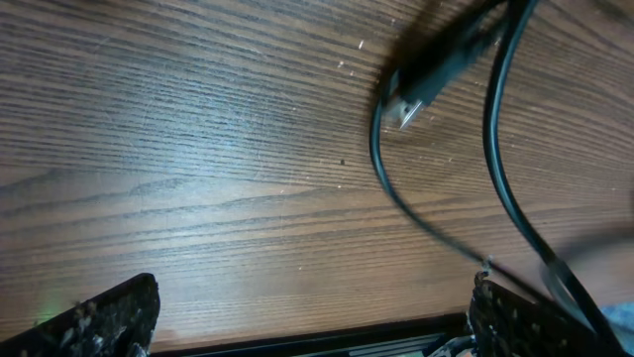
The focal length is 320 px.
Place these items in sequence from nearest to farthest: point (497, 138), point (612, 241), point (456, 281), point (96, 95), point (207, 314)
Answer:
point (96, 95), point (497, 138), point (207, 314), point (456, 281), point (612, 241)

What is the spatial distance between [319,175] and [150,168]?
8.2cm

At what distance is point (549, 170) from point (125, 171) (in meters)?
0.264

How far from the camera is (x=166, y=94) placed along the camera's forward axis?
12.3 cm

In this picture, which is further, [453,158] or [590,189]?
[590,189]

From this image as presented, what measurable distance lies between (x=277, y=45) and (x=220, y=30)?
2.1cm

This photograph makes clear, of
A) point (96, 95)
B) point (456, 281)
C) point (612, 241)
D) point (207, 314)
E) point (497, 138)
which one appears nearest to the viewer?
point (96, 95)

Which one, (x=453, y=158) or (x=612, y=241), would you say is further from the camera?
(x=612, y=241)

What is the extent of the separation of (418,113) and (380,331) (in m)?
0.288

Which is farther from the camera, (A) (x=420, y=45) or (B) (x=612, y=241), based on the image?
(B) (x=612, y=241)

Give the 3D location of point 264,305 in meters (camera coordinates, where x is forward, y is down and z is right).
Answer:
(0.262, 0.104, -0.044)

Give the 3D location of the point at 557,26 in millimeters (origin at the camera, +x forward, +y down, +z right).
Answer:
(144, -69, 108)

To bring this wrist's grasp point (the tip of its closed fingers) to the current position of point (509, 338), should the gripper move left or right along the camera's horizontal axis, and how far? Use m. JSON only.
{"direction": "right", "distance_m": 0.047}

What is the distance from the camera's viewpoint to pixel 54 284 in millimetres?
182

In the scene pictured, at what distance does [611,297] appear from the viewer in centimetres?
56.9

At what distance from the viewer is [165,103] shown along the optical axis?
0.410 ft

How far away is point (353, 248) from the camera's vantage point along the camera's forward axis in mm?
235

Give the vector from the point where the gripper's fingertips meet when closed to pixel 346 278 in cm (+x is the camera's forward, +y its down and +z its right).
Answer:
(16.9, 4.8, 2.4)

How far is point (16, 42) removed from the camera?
0.326 ft

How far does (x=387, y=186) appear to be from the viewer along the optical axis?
19.3cm

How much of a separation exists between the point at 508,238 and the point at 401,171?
172 millimetres

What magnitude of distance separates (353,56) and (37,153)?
0.431 ft

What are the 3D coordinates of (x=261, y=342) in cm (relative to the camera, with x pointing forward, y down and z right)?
(30.8, 15.7, -5.5)

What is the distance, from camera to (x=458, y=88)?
15.6 cm

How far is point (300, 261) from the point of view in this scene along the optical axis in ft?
0.751

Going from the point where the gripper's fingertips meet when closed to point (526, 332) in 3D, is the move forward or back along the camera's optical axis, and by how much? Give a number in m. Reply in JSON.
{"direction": "back", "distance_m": 0.025}

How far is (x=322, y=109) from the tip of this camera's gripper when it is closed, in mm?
82
